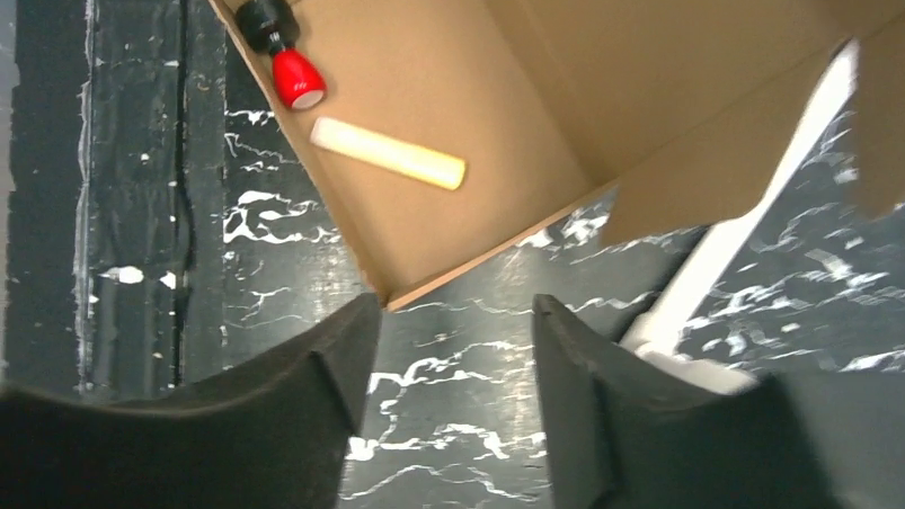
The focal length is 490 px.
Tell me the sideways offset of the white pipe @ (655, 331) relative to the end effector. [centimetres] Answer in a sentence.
I need to move sideways to line up with the white pipe @ (655, 331), and the move is 13.8 centimetres right.
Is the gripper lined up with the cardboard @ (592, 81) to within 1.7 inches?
no
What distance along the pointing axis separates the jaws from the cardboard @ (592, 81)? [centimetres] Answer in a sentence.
Along the tool axis, the cardboard @ (592, 81) sits beyond the tool tip by 18.8 centimetres.
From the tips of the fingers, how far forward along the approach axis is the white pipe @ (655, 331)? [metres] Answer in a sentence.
The gripper's remaining advance to be level with the white pipe @ (655, 331) is 0.097 metres.
